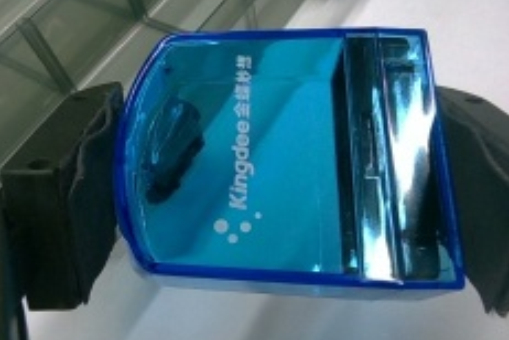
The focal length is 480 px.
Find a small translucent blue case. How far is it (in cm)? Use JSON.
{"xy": [285, 188], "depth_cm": 8.7}
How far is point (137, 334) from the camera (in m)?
0.142
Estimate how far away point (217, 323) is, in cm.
14.0
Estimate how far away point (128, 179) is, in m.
0.089
